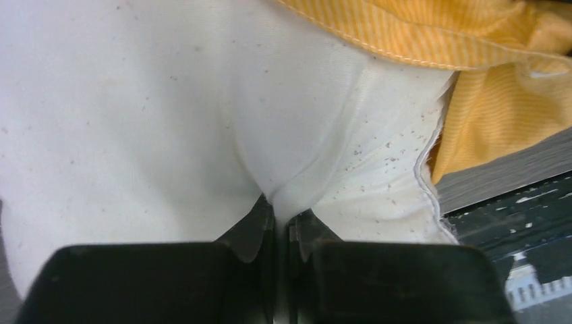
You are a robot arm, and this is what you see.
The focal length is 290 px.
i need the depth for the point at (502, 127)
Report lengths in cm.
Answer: 18.8
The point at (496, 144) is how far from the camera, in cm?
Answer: 19.2
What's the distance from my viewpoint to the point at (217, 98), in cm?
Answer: 17.4
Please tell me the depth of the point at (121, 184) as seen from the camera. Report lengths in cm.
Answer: 19.2
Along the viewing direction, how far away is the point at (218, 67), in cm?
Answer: 17.0
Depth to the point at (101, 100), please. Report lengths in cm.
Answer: 17.8
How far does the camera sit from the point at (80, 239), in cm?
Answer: 19.9
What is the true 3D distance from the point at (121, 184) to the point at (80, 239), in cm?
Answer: 5.1
